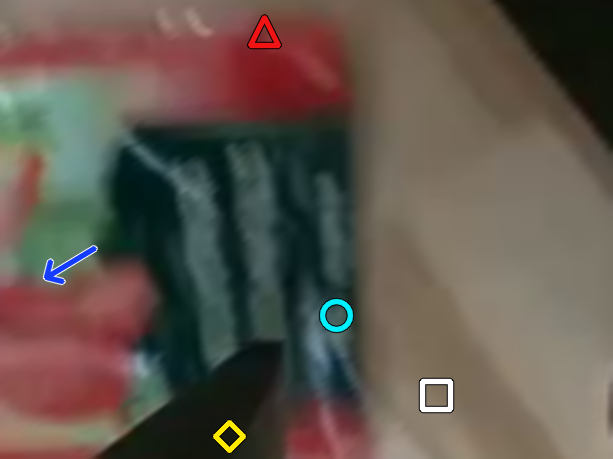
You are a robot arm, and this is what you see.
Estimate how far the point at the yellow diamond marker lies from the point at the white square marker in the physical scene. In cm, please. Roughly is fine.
5 cm
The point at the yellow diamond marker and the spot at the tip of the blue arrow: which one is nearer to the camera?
the point at the yellow diamond marker
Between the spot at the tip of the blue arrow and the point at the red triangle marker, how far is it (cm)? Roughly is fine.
4 cm
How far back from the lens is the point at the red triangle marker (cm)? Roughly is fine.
10 cm
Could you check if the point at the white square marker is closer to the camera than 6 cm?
no
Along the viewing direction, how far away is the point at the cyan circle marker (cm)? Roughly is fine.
12 cm
